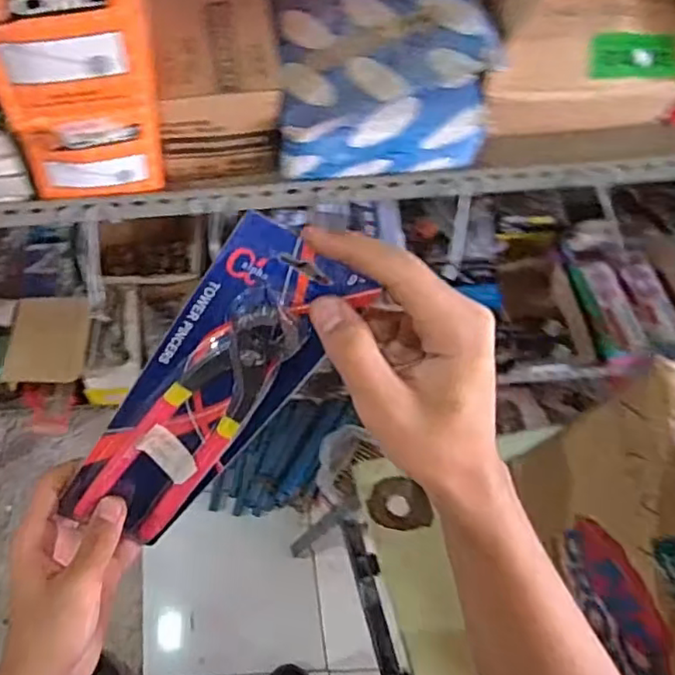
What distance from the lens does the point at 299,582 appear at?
56.98 inches

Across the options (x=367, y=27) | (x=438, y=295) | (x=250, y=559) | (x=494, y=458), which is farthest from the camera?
(x=250, y=559)

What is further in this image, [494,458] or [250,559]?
[250,559]

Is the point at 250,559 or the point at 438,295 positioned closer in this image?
the point at 438,295

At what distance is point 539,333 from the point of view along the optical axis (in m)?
1.269

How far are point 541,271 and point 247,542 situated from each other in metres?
0.875

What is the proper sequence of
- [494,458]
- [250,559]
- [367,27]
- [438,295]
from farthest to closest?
[250,559] → [367,27] → [494,458] → [438,295]

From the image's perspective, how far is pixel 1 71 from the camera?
1.358 feet

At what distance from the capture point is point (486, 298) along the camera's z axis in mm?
1117

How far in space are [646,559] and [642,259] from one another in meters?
0.829

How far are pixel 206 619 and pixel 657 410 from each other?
3.856ft

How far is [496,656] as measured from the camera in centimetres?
39.6

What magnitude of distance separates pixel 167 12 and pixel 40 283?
2.196 feet

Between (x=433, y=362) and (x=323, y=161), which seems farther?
(x=323, y=161)

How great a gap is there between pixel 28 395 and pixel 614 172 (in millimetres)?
882

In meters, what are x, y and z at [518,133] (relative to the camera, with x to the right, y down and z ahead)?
(0.166, -0.202, 0.681)

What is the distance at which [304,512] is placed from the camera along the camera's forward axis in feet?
4.838

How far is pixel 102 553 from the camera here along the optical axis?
1.241ft

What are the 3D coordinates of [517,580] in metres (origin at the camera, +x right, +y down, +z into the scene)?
(0.087, 0.128, 0.353)

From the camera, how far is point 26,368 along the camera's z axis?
0.966 metres

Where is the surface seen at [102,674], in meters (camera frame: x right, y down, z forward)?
(-0.522, 0.740, 1.265)

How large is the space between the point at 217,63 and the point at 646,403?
1.560 ft

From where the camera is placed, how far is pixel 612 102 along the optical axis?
0.696 metres
